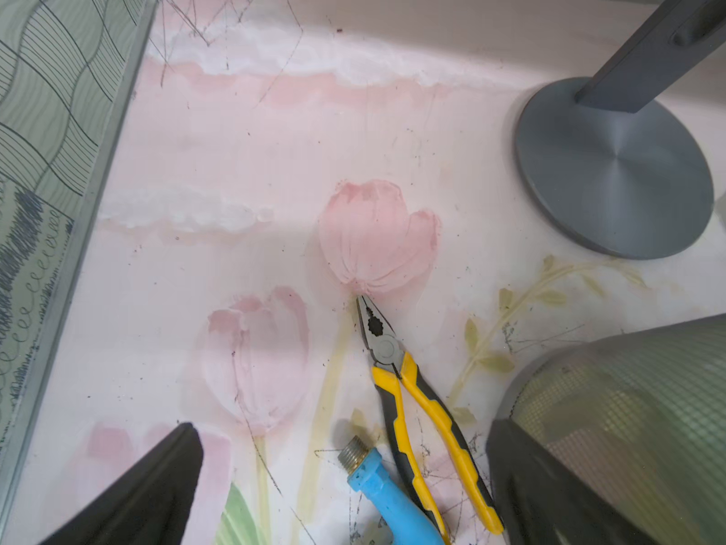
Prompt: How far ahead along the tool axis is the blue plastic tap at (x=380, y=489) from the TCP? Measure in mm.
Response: I'd say 54 millimeters.

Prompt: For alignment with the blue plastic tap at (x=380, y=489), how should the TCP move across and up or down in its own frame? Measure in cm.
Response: Move 2.2 centimeters to the right and 12.3 centimeters down.

